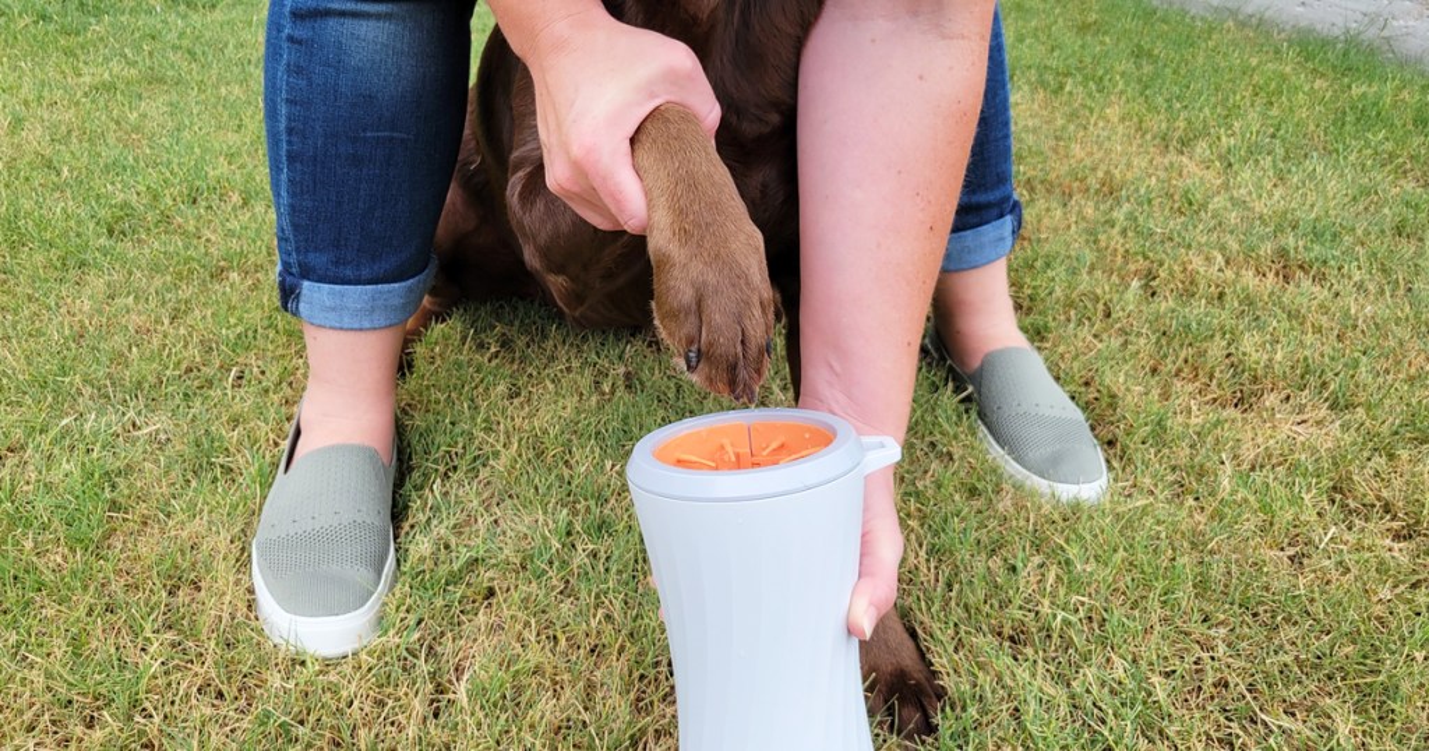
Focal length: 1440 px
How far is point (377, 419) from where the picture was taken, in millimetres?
1095 mm from the camera.
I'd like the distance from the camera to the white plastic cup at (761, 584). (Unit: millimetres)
About 705 mm from the camera.
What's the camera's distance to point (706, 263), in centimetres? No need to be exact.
Its depth is about 76 cm.
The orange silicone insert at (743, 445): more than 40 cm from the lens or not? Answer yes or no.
yes
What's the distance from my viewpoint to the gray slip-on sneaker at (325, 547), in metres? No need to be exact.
It's 0.96 m away.
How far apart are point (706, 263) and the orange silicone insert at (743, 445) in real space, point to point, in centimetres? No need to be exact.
Estimated: 10 cm.
